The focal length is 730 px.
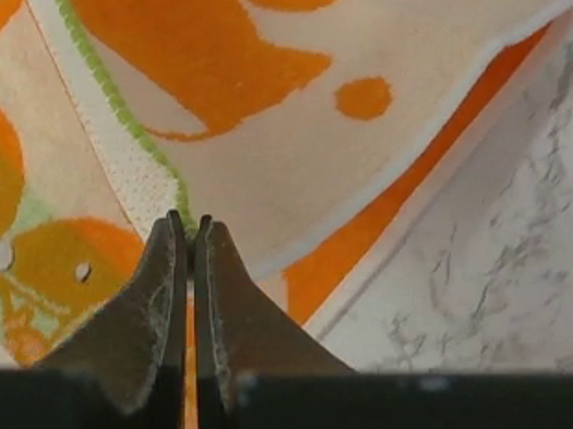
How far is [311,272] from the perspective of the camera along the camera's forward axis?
280 millimetres

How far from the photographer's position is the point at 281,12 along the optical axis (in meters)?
0.268

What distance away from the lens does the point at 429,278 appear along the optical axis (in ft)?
0.892

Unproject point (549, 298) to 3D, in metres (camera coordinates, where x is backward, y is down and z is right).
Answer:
(-0.263, 0.028, 0.090)

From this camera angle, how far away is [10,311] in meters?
0.303

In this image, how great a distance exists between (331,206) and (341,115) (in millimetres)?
34

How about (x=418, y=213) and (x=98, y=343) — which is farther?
(x=418, y=213)

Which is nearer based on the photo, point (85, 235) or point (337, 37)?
point (337, 37)

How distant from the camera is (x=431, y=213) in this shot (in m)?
0.274

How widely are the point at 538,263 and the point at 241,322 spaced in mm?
194

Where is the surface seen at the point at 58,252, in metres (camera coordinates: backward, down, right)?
(-0.301, 0.016, -0.097)

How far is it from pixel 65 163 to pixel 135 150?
0.162m

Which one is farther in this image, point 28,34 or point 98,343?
point 28,34

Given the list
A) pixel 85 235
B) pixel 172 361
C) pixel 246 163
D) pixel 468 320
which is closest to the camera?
pixel 172 361

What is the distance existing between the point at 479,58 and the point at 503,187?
5.2cm

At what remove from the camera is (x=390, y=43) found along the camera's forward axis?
0.829 feet

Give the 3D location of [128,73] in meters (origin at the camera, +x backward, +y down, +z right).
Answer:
(-0.265, -0.053, -0.060)

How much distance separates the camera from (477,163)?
0.273 m

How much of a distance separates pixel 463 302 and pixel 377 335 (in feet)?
0.106

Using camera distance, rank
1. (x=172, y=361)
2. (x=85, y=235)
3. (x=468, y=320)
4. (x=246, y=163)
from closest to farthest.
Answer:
(x=172, y=361) → (x=246, y=163) → (x=468, y=320) → (x=85, y=235)

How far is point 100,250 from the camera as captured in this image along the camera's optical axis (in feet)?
0.974

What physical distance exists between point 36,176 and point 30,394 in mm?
294

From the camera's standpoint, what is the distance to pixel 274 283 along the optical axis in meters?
0.283
